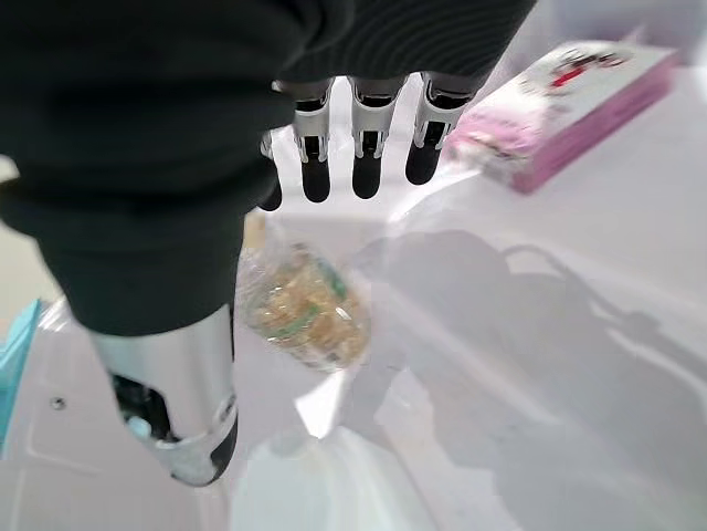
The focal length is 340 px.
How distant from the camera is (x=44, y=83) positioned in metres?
0.037

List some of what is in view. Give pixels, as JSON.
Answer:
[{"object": "pink box", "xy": [565, 95]}]

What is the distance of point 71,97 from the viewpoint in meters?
0.038

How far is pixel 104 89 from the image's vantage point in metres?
0.039

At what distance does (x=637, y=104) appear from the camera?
0.170 meters

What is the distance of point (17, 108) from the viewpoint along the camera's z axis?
0.123ft

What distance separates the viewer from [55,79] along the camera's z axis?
0.038 m
